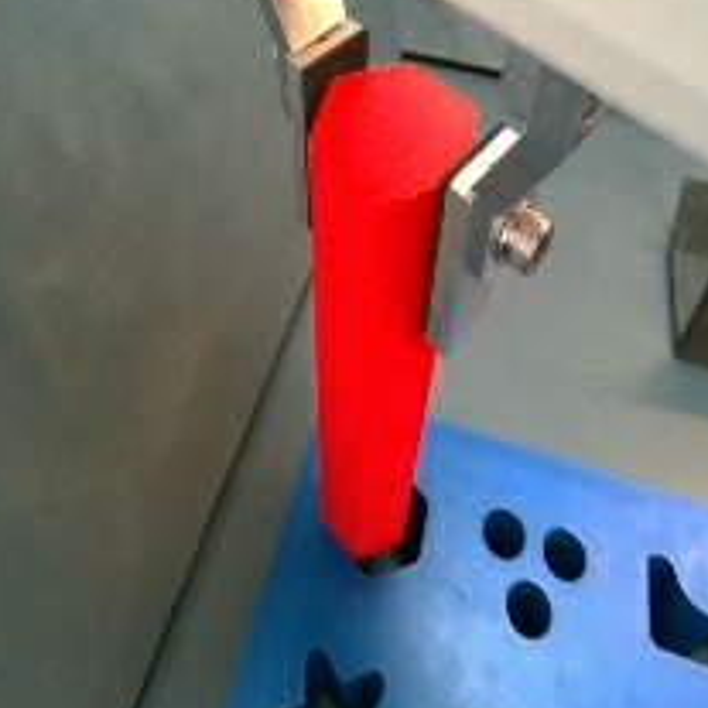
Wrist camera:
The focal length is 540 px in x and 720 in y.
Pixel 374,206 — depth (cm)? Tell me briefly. Measured from the camera, pixel 374,206 is 11.5 cm away.
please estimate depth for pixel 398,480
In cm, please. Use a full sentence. The estimated depth of pixel 398,480 from the camera is 19.4 cm.
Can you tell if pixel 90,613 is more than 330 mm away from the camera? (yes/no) no
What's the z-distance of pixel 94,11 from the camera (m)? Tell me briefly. Pixel 94,11 lies at roughly 0.284 m from the camera.
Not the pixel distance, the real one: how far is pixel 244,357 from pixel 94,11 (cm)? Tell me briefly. Between pixel 244,357 and pixel 94,11, the distance is 16.2 cm.
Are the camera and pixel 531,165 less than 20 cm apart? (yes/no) yes
